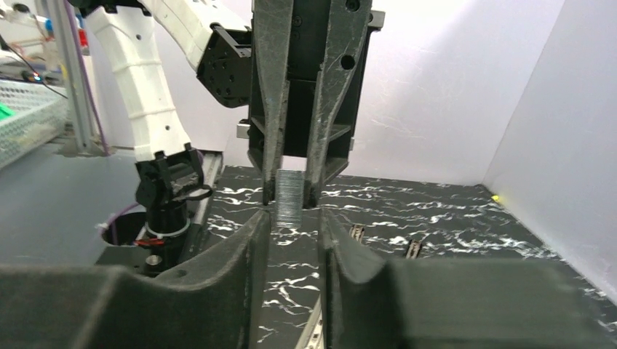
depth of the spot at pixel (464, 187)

approximately 85.8 cm

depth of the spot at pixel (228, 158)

approximately 80.6 cm

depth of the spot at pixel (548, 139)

approximately 71.7 cm

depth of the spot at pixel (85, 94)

approximately 66.6 cm

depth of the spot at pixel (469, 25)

approximately 70.8 cm

